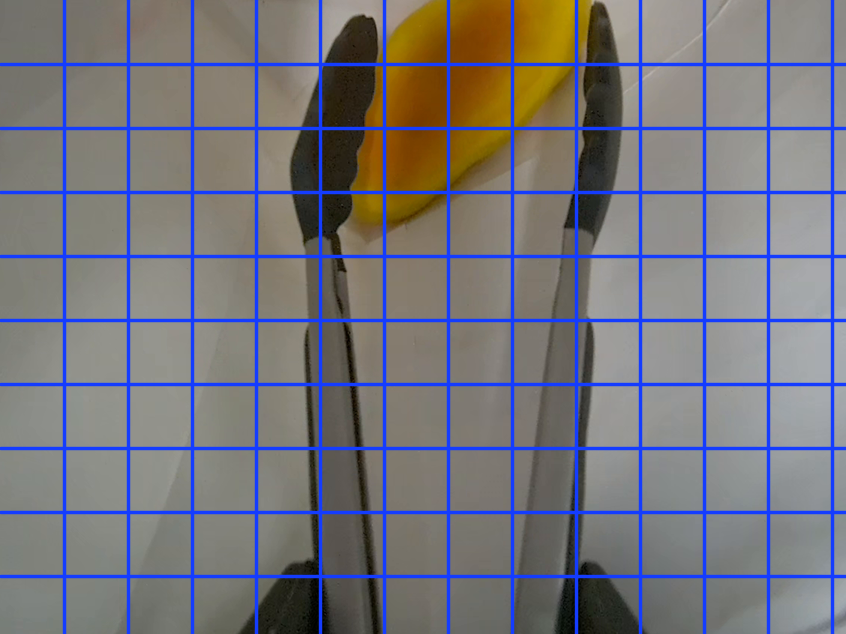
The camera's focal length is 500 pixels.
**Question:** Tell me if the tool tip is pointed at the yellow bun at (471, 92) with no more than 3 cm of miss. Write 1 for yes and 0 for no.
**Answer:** 0

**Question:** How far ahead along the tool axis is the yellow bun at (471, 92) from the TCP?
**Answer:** Approx. 16.8 cm.

